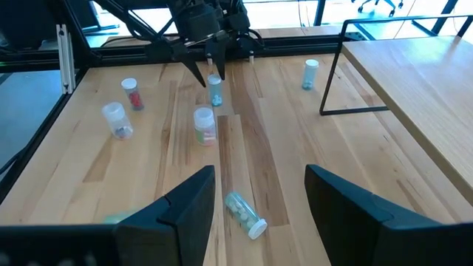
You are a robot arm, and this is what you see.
Query: How much reach is still needed along the approach axis to get level with the white cap at x=259, y=228? Give it in cm. Roughly is fine. Number only.
Result: 14
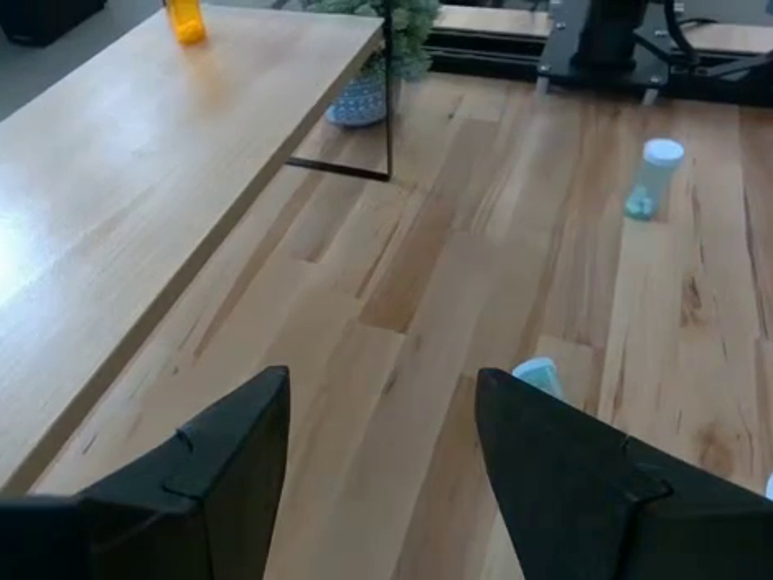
Query: How much reach is still needed along the approach axis to get level with the orange bottle at x=188, y=25? Give it in cm. Roughly is fine. Number only.
Result: 34
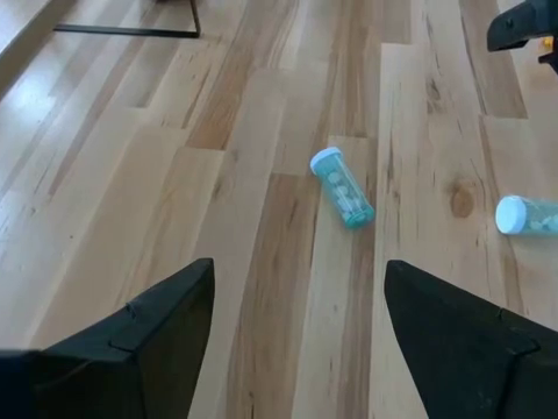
Query: How much reach is still needed along the approach axis to get level with the smooth teal cylinder at x=344, y=192? Give it in cm. Roughly is fine. Number only.
Result: 18
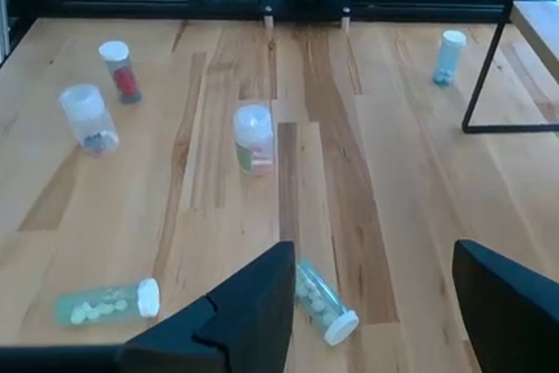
Query: How much reach is still needed along the approach axis to get level with the white cap at x=346, y=322? Give it in cm. Roughly is fine. Number only.
Result: 14
